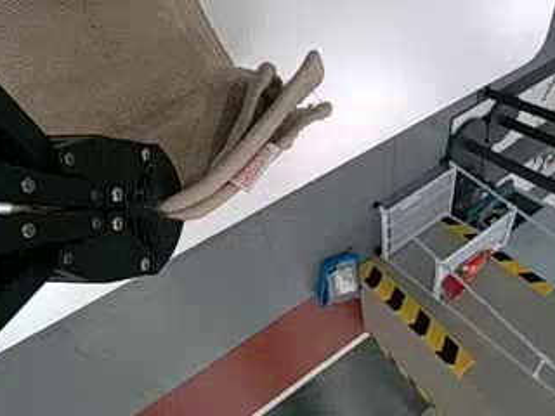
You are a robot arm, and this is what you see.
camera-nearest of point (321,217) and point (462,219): point (321,217)
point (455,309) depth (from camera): 1.87 metres
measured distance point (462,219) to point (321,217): 1.10 metres
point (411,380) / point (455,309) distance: 0.79 metres
